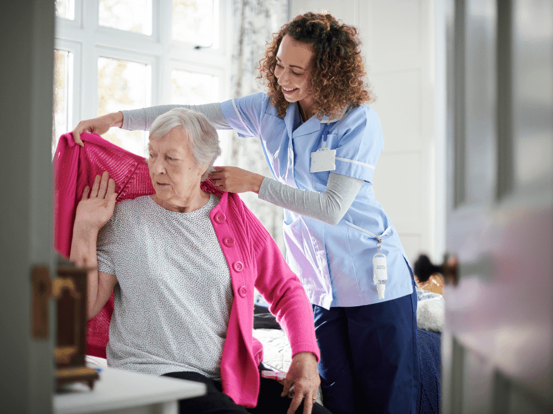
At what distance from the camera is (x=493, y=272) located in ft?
2.41

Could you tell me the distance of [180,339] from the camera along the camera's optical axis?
4.59 ft

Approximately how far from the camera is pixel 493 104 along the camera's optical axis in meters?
0.74

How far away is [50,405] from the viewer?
650 mm

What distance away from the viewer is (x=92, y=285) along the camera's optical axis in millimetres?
1423

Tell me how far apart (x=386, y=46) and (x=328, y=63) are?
94.8 inches

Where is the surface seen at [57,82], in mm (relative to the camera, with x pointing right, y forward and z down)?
(-1489, 3335, -845)

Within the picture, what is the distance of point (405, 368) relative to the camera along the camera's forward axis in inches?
64.1

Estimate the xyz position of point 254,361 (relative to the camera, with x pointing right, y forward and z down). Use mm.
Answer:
(-65, 1432, 447)

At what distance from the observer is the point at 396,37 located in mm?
3815

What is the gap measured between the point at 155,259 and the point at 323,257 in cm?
59

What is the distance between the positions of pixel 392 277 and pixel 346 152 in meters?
0.45

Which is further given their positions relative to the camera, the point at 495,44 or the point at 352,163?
the point at 352,163

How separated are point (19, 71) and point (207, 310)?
97cm

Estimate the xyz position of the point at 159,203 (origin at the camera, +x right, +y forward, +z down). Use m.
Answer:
(-0.38, 1.61, -0.01)

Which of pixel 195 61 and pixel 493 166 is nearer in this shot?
pixel 493 166

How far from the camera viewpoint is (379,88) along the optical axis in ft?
12.7

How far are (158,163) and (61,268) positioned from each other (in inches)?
32.2

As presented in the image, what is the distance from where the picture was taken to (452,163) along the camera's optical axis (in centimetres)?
92

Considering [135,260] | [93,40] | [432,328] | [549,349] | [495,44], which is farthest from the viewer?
[93,40]

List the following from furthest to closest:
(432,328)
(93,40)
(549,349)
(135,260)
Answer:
(93,40) → (432,328) → (135,260) → (549,349)

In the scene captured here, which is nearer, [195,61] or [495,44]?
[495,44]

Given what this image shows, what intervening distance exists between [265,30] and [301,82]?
2.48m
